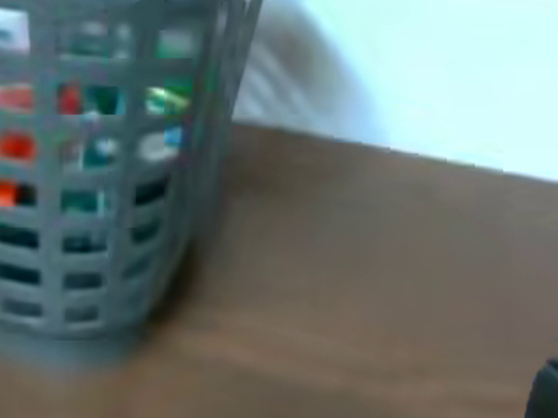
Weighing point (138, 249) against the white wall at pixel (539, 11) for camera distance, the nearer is point (138, 249).
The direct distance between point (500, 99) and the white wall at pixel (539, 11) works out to nine centimetres.
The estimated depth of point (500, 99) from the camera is sixty centimetres.
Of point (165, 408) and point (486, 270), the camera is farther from point (486, 270).
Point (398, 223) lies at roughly fifty centimetres from the camera.
